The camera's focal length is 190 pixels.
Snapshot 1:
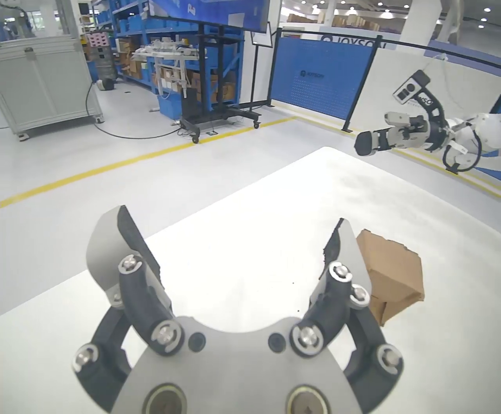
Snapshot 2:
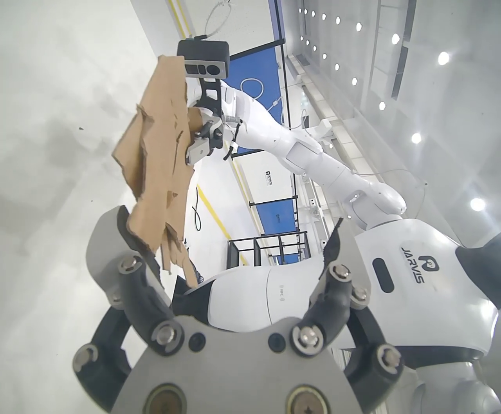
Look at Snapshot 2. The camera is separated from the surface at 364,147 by 16.6 feet.
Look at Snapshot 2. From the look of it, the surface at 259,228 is 14.2 feet from the camera.
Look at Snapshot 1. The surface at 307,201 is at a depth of 1.5 feet.
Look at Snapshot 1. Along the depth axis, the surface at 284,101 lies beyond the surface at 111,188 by 6.2 feet.
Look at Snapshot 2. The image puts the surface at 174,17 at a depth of 6.7 feet.
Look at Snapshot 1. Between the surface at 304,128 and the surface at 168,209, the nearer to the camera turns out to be the surface at 168,209.
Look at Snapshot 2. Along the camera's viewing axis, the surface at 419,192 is 12.4 feet out.
